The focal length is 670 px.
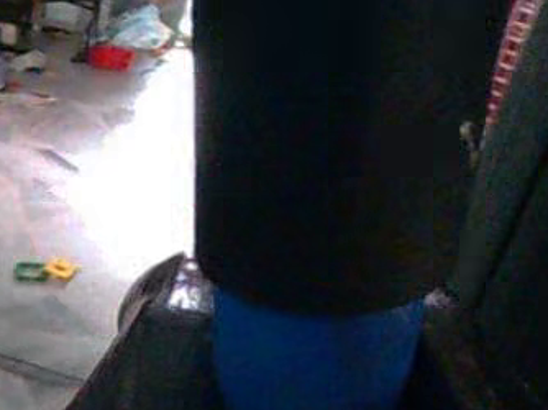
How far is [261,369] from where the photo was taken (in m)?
0.062

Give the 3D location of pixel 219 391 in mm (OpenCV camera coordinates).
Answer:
(-6, 19, 66)

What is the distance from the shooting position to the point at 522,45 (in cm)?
98.7

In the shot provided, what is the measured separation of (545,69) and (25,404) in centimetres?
102.8

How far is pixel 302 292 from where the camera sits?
0.056 meters

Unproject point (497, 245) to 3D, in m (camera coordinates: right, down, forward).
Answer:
(0.361, 0.066, 1.115)

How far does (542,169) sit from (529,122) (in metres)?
0.079

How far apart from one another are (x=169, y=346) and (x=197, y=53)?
29 millimetres

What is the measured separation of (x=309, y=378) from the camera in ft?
0.200

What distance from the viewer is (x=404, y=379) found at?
0.221 feet

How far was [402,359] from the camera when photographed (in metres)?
0.065

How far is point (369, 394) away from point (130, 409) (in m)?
0.023

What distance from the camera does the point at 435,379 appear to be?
6.8 cm

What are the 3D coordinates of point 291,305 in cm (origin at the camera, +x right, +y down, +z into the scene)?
(0.1, 0.9, 5.7)

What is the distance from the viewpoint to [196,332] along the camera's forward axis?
6.9 centimetres

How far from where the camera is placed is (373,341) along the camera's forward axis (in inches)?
2.39

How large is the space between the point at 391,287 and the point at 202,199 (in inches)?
0.71

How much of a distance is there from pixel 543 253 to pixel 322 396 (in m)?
1.097
